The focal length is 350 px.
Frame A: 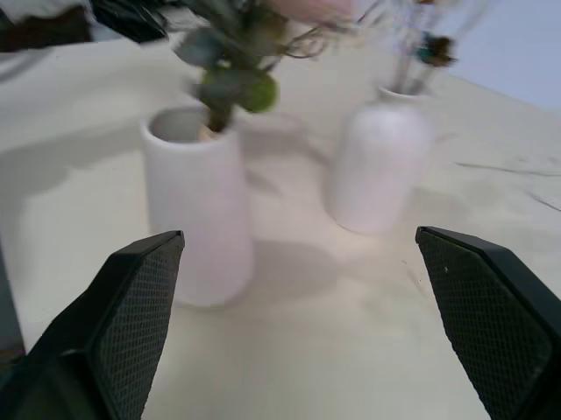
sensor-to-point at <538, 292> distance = 63 mm
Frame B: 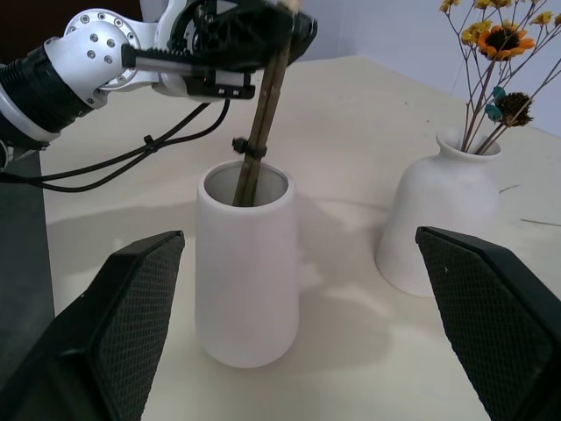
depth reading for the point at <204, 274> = 204 mm
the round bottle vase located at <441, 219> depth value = 253 mm
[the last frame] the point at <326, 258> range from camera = 328 mm
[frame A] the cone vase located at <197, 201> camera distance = 194 mm
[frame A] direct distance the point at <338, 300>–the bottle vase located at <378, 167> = 109 mm
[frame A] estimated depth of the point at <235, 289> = 245 mm
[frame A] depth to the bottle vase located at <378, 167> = 275 mm
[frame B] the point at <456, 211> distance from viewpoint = 246 mm
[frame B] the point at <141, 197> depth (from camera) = 385 mm
